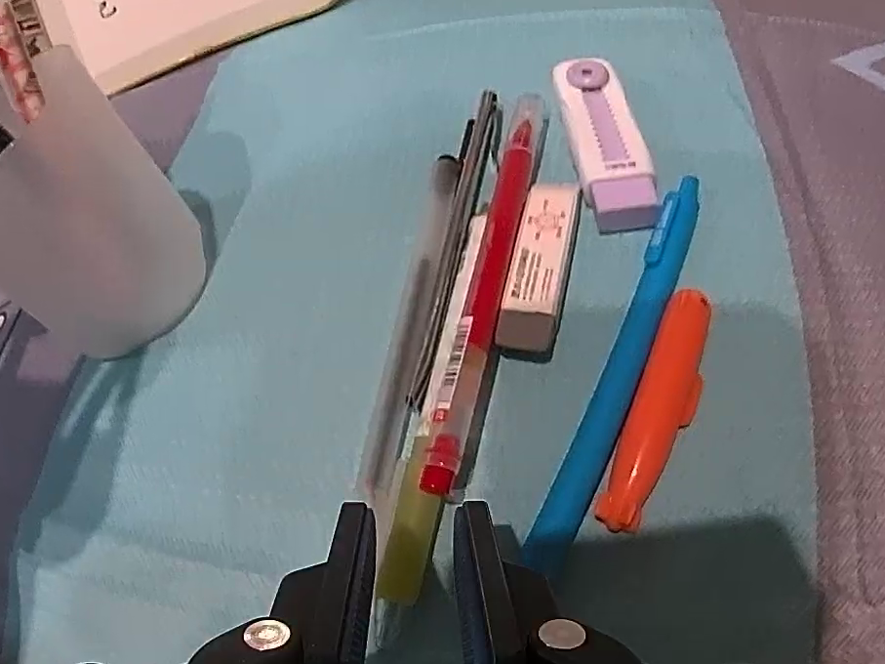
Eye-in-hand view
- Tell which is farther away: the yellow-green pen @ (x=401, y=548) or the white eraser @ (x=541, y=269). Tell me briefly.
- The white eraser sits farther back.
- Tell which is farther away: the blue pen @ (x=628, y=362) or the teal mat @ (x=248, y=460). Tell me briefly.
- The teal mat sits farther back.
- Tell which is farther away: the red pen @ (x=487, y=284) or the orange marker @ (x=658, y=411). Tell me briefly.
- The red pen sits farther back.
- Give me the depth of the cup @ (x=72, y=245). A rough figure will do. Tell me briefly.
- It's about 16 cm away.
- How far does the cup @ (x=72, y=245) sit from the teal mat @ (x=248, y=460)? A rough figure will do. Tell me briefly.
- About 9 cm.
